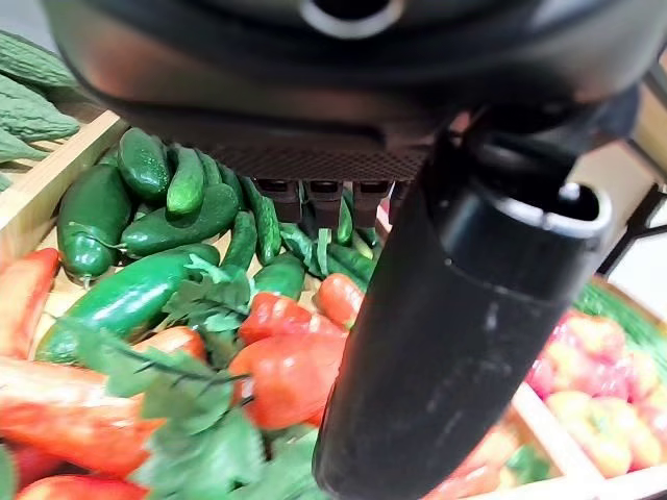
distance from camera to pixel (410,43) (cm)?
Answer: 3.9
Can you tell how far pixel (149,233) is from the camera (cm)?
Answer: 27.0
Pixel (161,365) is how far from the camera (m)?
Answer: 0.115
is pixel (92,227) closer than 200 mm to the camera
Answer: no
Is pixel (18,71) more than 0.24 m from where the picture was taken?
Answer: yes
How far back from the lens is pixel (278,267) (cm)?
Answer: 30.4
